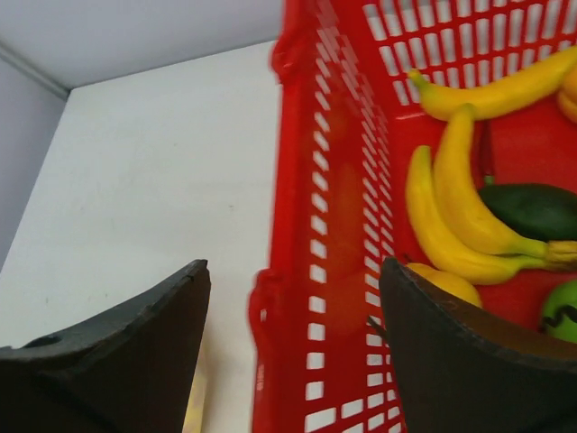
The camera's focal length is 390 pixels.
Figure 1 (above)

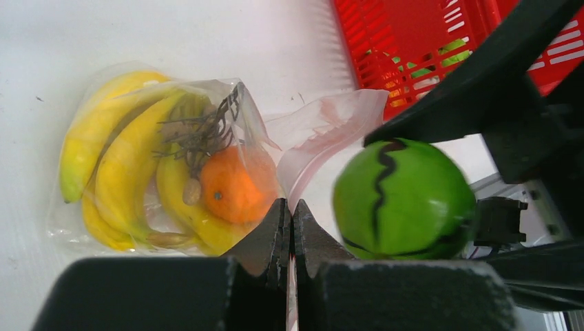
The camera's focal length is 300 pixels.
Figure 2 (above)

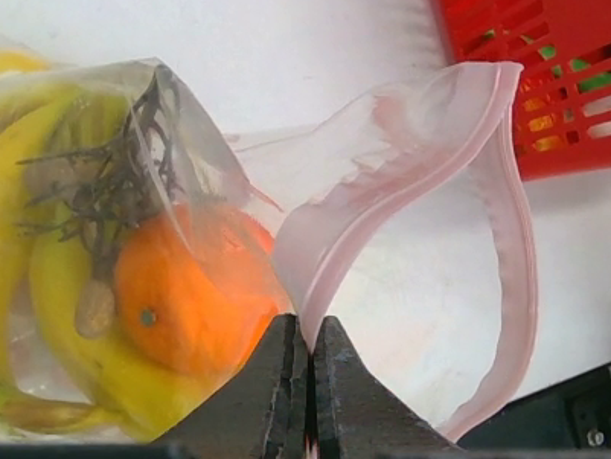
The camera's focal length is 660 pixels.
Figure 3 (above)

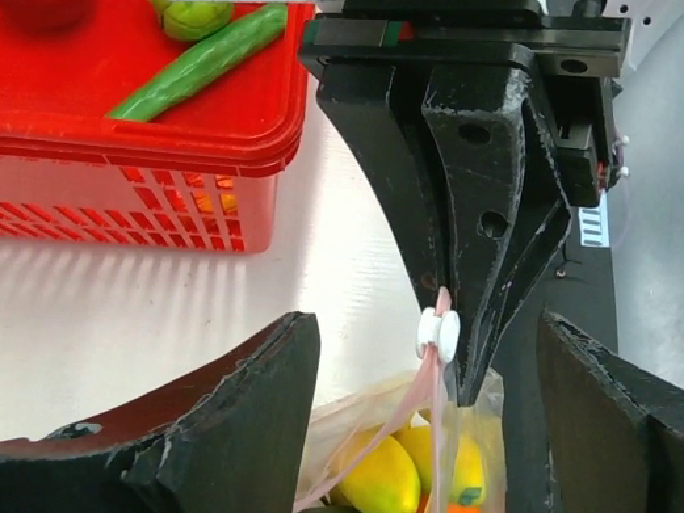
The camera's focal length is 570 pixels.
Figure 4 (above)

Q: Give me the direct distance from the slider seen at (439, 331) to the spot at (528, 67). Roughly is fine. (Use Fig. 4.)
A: I'd say 79 millimeters.
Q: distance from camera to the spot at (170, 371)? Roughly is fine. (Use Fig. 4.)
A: I'd estimate 455 millimeters.
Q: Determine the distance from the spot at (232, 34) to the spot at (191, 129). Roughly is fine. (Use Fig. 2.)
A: Roughly 209 millimeters.
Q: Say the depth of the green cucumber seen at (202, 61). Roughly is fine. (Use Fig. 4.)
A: I'd estimate 501 millimeters.
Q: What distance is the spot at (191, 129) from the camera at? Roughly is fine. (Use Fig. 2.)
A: 285 millimeters from the camera.
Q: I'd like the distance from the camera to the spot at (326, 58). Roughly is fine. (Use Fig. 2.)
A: Maybe 496 millimeters.
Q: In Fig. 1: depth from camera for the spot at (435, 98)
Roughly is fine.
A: Somewhere near 411 millimeters.
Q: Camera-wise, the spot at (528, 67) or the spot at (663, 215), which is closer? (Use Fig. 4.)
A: The spot at (528, 67) is the nearer one.
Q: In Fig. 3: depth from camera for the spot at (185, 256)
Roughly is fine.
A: Around 275 millimeters.
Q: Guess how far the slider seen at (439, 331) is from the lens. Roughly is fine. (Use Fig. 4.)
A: About 162 millimeters from the camera.
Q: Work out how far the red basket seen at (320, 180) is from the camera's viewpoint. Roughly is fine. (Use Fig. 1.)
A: I'd say 262 millimeters.
